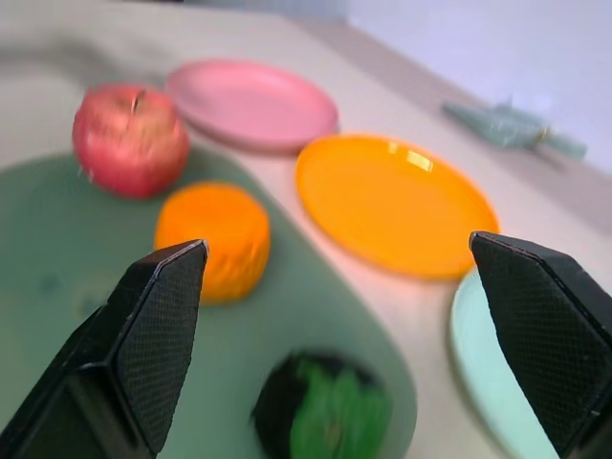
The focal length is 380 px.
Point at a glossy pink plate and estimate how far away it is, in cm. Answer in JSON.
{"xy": [251, 105], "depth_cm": 44.9}
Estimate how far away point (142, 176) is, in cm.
26.1
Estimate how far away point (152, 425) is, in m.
0.067
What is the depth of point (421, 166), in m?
0.411
